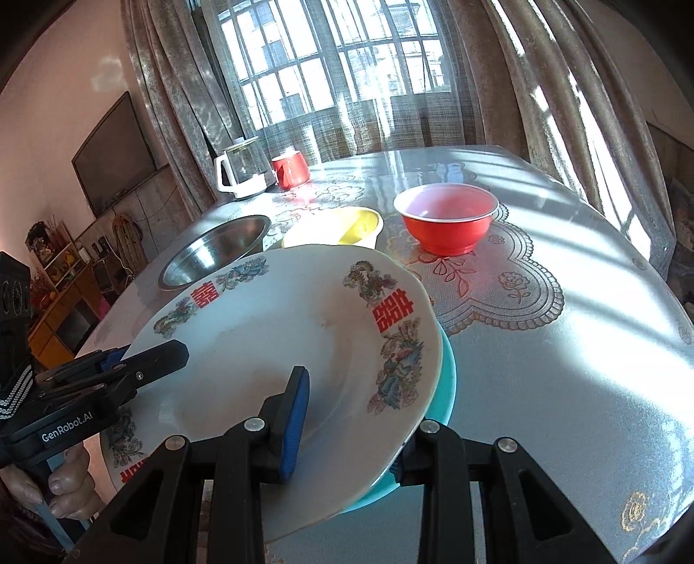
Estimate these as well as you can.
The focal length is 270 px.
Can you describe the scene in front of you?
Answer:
A gripper is holding a large white plate with floral and red decorations over a covered table. Several bowls, a glass pitcher and a red cup are also on the table. Sunlight comes in through a curtained window behind it, and a dark screen hangs on the wall to the left.
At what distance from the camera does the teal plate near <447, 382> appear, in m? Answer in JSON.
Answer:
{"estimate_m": 0.153}
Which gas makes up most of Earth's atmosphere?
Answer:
Nitrogen
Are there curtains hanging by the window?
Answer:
Yes, curtains hang on both sides of the window.
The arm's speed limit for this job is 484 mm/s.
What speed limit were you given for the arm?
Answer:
484 mm/s
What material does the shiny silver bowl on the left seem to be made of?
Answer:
Metal
